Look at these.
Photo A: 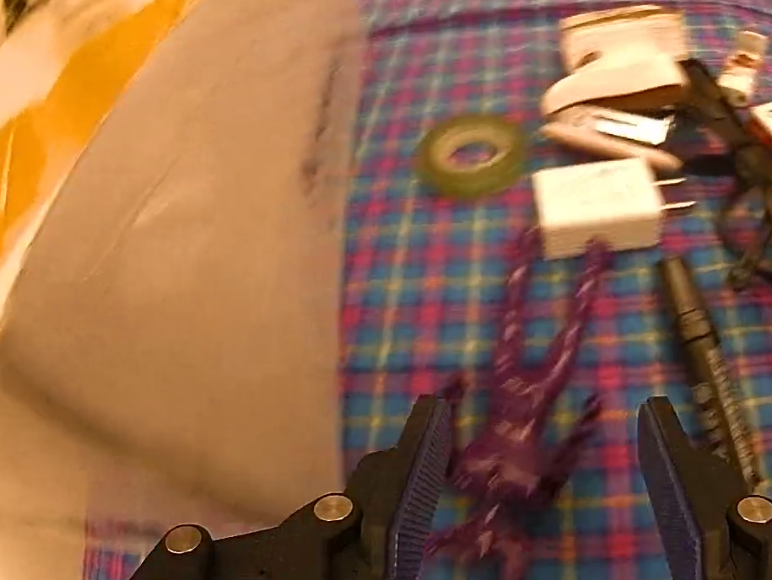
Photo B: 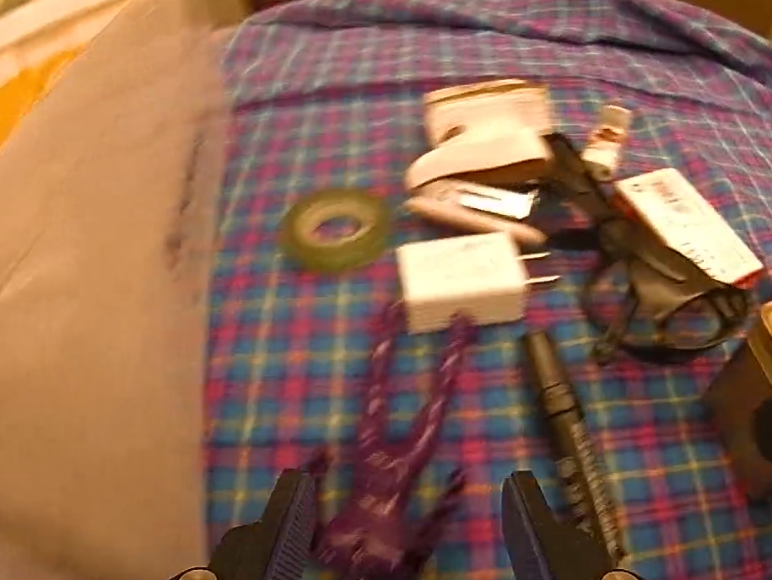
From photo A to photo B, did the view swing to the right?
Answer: yes
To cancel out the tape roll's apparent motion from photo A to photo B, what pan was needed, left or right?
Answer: left
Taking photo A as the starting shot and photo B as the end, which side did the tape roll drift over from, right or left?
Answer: right
